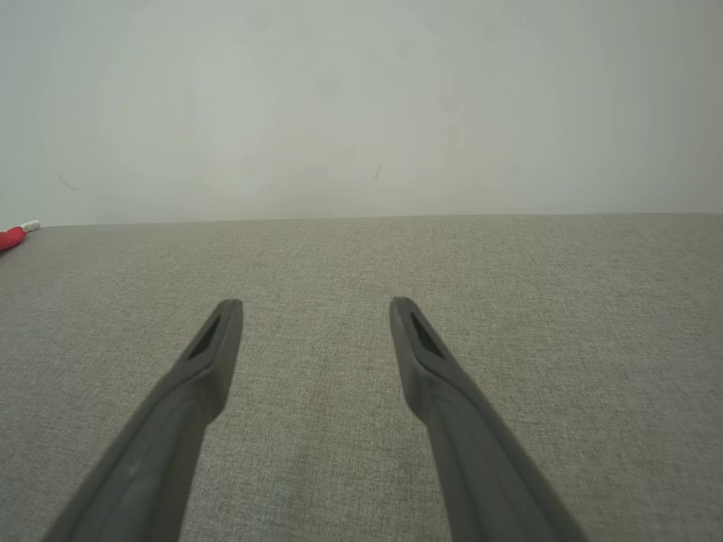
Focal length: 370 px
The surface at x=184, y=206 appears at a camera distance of 58.1 cm.
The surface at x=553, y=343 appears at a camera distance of 21.0 cm.
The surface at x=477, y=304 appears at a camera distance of 24.0 cm.
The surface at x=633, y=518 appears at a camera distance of 13.9 cm.
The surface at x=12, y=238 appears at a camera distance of 39.7 cm.
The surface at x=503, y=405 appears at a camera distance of 17.9 cm.
